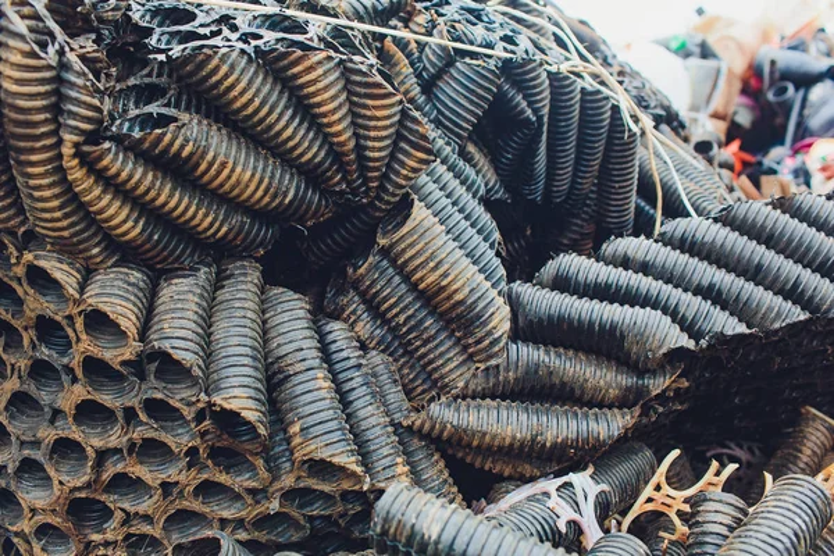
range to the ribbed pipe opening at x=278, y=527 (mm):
1131
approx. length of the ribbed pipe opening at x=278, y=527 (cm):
5
